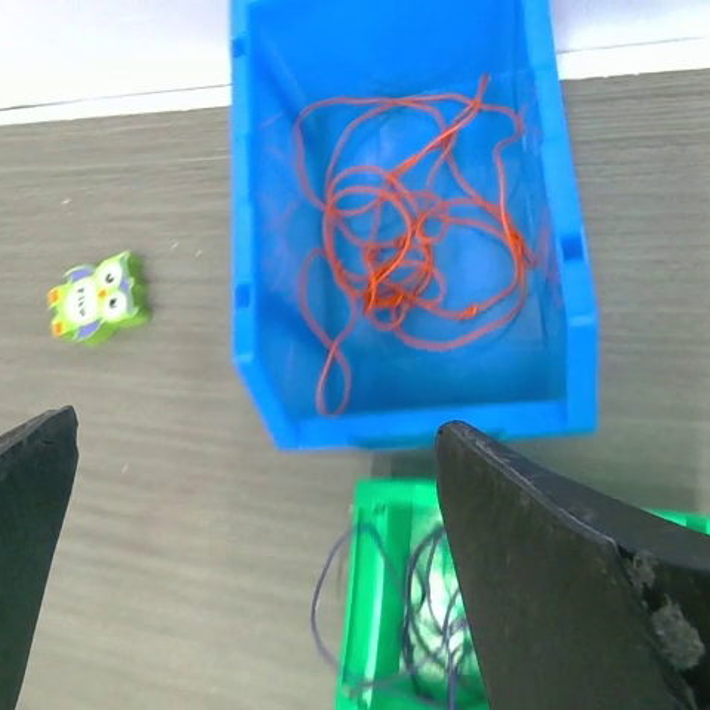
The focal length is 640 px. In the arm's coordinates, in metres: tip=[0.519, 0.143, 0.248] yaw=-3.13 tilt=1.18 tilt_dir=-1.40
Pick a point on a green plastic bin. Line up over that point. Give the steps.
Green plastic bin: pixel (394, 503)
Spot straight below the gripper: (388, 482)
Offset right in the picture ≈ 0.000 m
Offset up in the picture ≈ -0.010 m
Picture right, in the arm's axes = (cos(yaw), sin(yaw)) = (cos(-3.13), sin(-3.13)) = (-1.000, -0.012)
Picture up, in the arm's axes = (-sin(yaw), cos(yaw)) = (0.012, -1.000)
Move = offset right * picture right + offset up * picture up = 0.000 * (-1.000, -0.012) + (-0.010) * (0.012, -1.000) = (0.000, 0.010) m
Target = tip + move = (0.519, 0.143) + (0.000, 0.010) = (0.519, 0.153) m
Distance to move = sqrt(0.000^2 + 0.010^2) = 0.010 m
Lined up before the move (within 0.02 m)? 0.010 < 0.02, so yes
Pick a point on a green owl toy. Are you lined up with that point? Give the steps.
Green owl toy: pixel (98, 303)
Spot straight below the gripper: (388, 482)
Offset right in the picture ≈ -0.201 m
Offset up in the picture ≈ 0.128 m
Picture right, in the arm's axes = (cos(yaw), sin(yaw)) = (cos(-3.13), sin(-3.13)) = (-1.000, -0.012)
Picture up, in the arm's axes = (-sin(yaw), cos(yaw)) = (0.012, -1.000)
Move = offset right * picture right + offset up * picture up = -0.201 * (-1.000, -0.012) + 0.128 * (0.012, -1.000) = (0.203, -0.126) m
Target = tip + move = (0.519, 0.143) + (0.203, -0.126) = (0.722, 0.017) m
Distance to move = sqrt(0.203^2 + (-0.126)^2) = 0.239 m
Lined up (within 0.02 m)? 0.239 >= 0.02, so no
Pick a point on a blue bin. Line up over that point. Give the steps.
Blue bin: pixel (329, 48)
Spot straight below the gripper: (388, 482)
Offset right in the picture ≈ -0.019 m
Offset up in the picture ≈ 0.243 m
Picture right, in the arm's axes = (cos(yaw), sin(yaw)) = (cos(-3.13), sin(-3.13)) = (-1.000, -0.012)
Picture up, in the arm's axes = (-sin(yaw), cos(yaw)) = (0.012, -1.000)
Move = offset right * picture right + offset up * picture up = -0.019 * (-1.000, -0.012) + 0.243 * (0.012, -1.000) = (0.022, -0.243) m
Target = tip + move = (0.519, 0.143) + (0.022, -0.243) = (0.541, -0.100) m
Distance to move = sqrt(0.022^2 + (-0.243)^2) = 0.244 m
Lined up before the move (within 0.02 m)? 0.244 >= 0.02, so no
